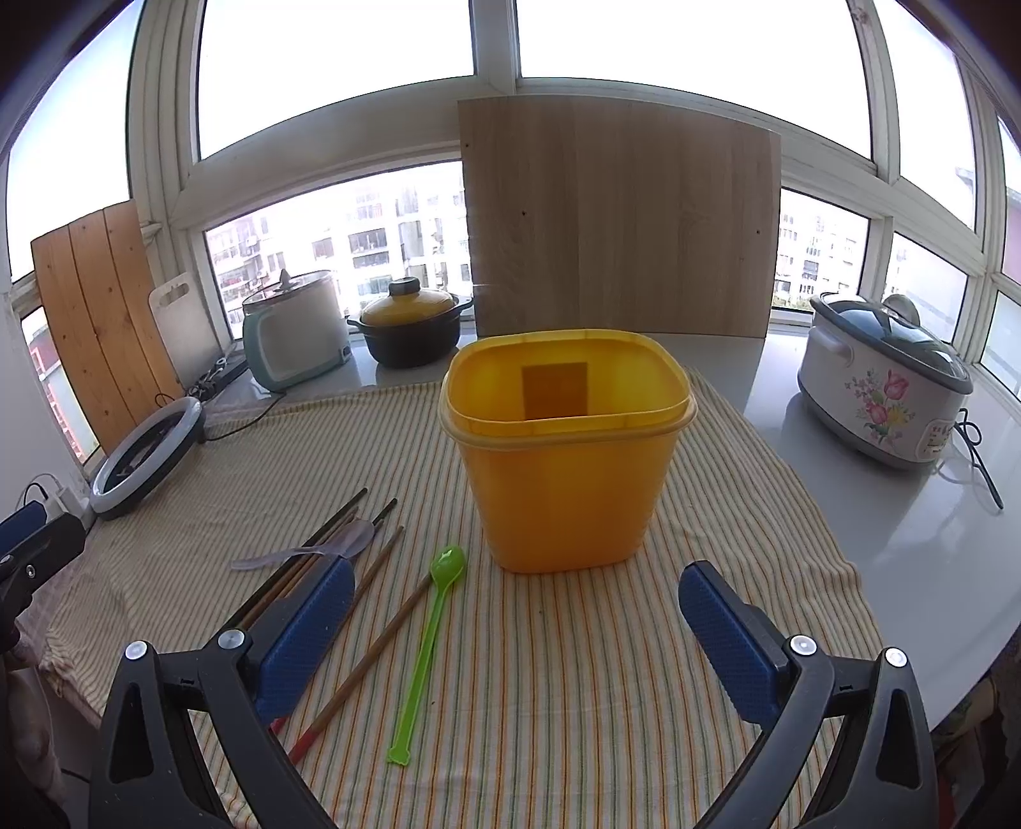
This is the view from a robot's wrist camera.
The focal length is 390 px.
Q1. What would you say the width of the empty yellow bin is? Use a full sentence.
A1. Measured across, the empty yellow bin comes to 11.4 centimetres.

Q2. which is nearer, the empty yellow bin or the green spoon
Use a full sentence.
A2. Looking at the empty yellow bin and the green spoon, the camera sits closer to the empty yellow bin.

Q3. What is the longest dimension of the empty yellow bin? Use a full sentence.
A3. The overall length of the empty yellow bin works out to 17.2 centimetres.

